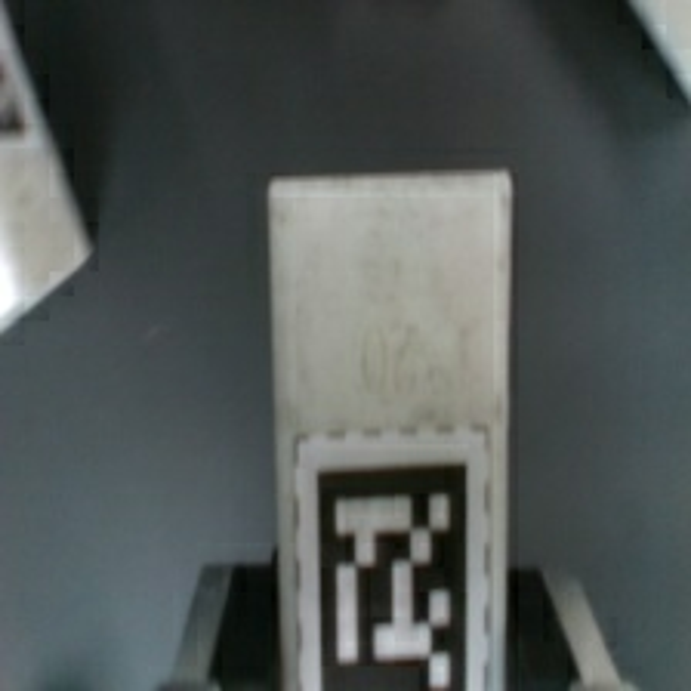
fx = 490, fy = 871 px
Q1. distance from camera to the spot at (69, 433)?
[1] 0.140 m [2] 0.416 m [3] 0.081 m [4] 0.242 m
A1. 1

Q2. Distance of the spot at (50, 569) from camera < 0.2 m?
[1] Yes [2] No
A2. 1

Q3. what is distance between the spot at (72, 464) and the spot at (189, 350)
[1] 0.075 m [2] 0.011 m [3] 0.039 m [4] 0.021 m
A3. 3

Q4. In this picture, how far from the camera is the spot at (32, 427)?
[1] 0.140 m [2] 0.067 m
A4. 1

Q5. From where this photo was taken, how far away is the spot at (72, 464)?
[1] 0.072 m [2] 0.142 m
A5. 2

